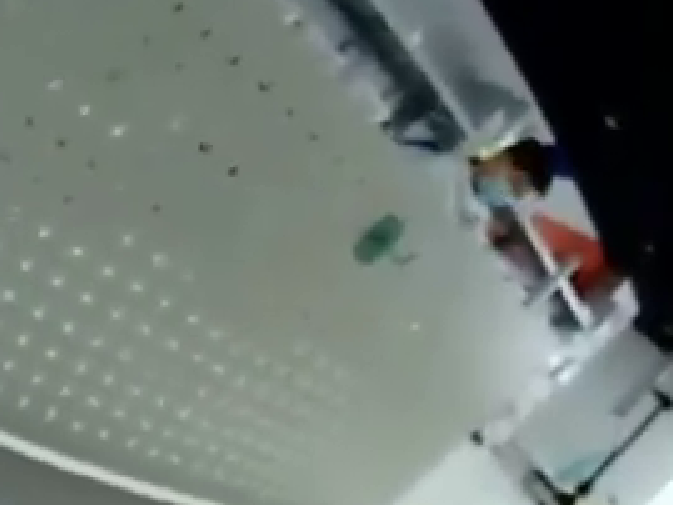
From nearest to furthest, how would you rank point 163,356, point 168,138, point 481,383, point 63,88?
point 63,88
point 168,138
point 163,356
point 481,383

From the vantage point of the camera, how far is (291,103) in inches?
13.31

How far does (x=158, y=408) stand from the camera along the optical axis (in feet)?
1.339

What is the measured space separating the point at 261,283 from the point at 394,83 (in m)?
2.916

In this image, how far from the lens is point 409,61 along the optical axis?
2623 millimetres

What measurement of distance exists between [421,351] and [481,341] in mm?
77

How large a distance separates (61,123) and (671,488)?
222.94 inches

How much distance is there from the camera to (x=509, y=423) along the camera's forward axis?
4.606m

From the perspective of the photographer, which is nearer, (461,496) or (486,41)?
(461,496)

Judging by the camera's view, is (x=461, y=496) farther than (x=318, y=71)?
Yes

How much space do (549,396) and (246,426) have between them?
16.499 ft

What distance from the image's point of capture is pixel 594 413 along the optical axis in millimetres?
4555

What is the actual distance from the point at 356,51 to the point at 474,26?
81.9cm

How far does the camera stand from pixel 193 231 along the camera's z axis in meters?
0.354

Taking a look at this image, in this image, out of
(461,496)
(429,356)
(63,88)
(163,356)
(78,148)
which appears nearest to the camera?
(63,88)

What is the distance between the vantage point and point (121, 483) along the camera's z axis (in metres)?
0.423

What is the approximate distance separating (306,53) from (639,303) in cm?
551.1

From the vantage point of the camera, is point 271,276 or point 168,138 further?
point 271,276

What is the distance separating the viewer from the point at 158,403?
1.332ft

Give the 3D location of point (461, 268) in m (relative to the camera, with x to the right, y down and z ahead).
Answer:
(0.112, 0.013, 0.471)

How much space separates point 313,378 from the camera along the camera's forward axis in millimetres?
464

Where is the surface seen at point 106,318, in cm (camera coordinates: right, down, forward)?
(-16.5, 4.0, 35.4)

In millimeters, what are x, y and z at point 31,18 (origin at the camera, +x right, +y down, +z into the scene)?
(-174, -140, 246)
